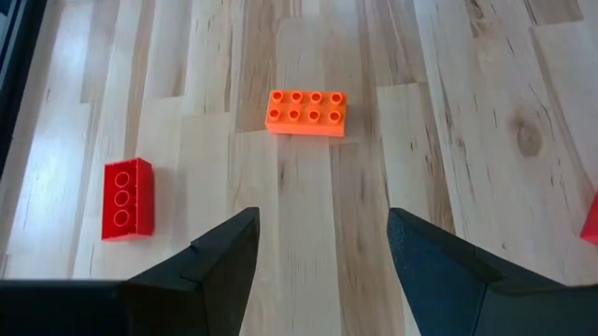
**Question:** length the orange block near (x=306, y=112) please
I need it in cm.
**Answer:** 6.4 centimetres

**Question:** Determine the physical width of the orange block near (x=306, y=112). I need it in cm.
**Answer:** 3.6 centimetres

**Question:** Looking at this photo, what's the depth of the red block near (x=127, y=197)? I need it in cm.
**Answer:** 24.9 centimetres

